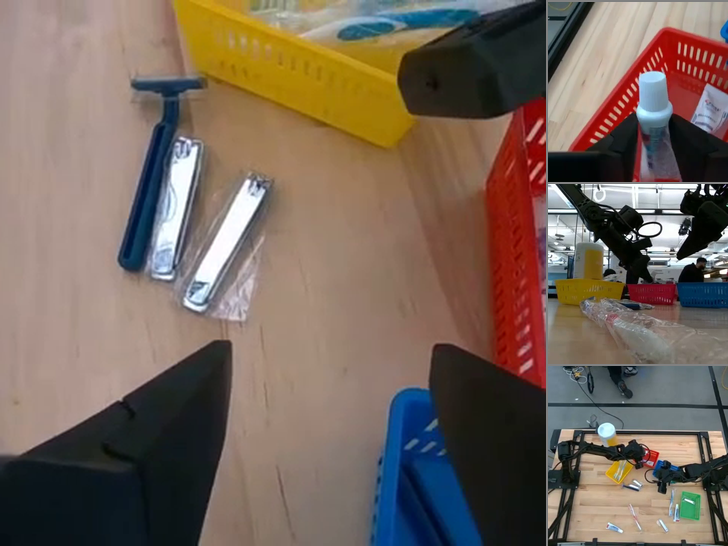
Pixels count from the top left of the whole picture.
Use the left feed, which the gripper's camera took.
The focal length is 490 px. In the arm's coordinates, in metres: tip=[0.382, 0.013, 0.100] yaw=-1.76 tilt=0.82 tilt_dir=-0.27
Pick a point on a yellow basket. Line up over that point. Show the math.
Yellow basket: at (286, 68)
Where the gripper would land: (296, 435)
Error right in the image ≈ -0.009 m
Error up in the image ≈ 0.176 m
Image right, in the arm's axes = (cos(yaw), sin(yaw)) = (cos(-1.76), sin(-1.76)) = (-0.188, -0.982)
Image up, in the arm's axes = (-sin(yaw), cos(yaw)) = (0.982, -0.188)
Move = error right * image right + error up * image up = -0.009 * (-0.188, -0.982) + 0.176 * (0.982, -0.188) = (0.175, -0.024) m
New position = tip + move = (0.382, 0.013) + (0.175, -0.024) = (0.557, -0.011) m
Distance to move = sqrt(0.175^2 + (-0.024)^2) = 0.177 m
Already lined up (within 0.02 m)? 0.177 >= 0.02, so no
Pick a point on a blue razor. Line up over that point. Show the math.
Blue razor: at (148, 167)
Where the gripper would land: (296, 435)
Error right in the image ≈ -0.078 m
Error up in the image ≈ 0.130 m
Image right, in the arm's axes = (cos(yaw), sin(yaw)) = (cos(-1.76), sin(-1.76)) = (-0.188, -0.982)
Image up, in the arm's axes = (-sin(yaw), cos(yaw)) = (0.982, -0.188)
Move = error right * image right + error up * image up = -0.078 * (-0.188, -0.982) + 0.130 * (0.982, -0.188) = (0.142, 0.052) m
New position = tip + move = (0.382, 0.013) + (0.142, 0.052) = (0.524, 0.065) m
Distance to move = sqrt(0.142^2 + 0.052^2) = 0.151 m
Already lined up (within 0.02 m)? 0.151 >= 0.02, so no
